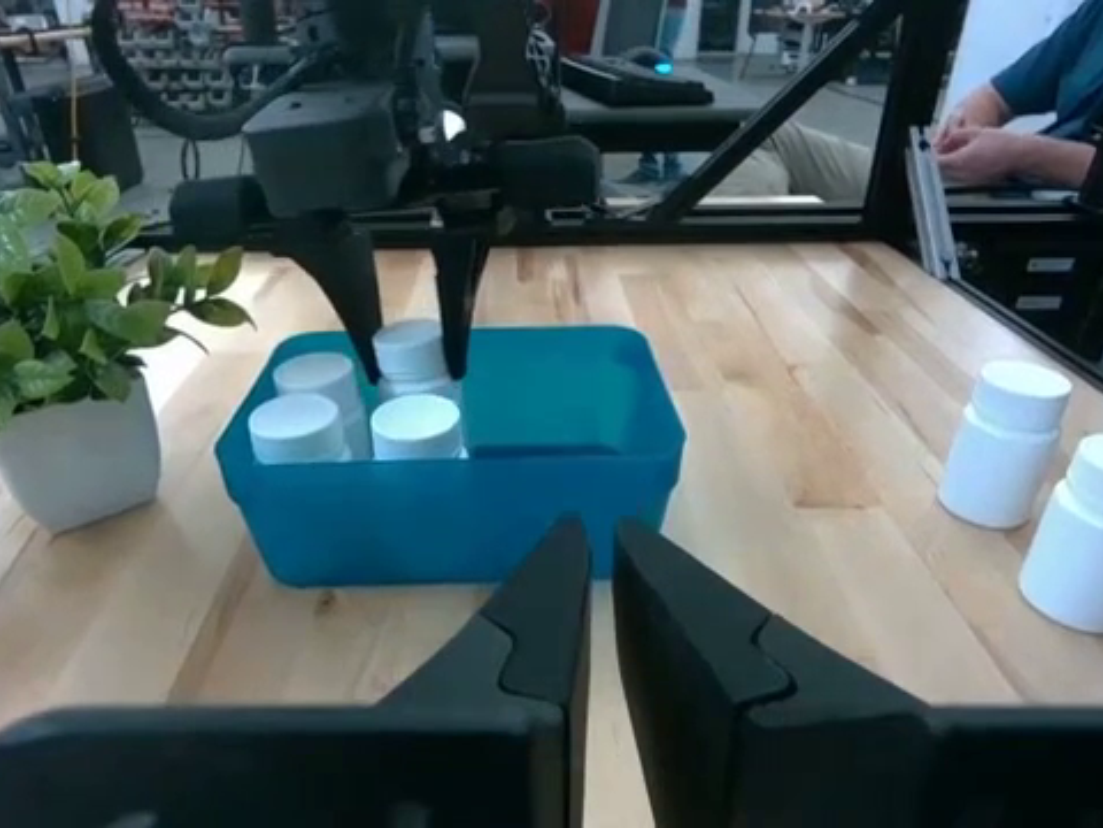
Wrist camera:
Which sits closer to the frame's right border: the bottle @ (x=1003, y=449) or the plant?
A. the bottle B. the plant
A.
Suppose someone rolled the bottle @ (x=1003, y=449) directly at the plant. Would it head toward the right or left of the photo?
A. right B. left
B.
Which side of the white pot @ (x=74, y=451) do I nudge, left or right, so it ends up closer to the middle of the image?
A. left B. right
A.
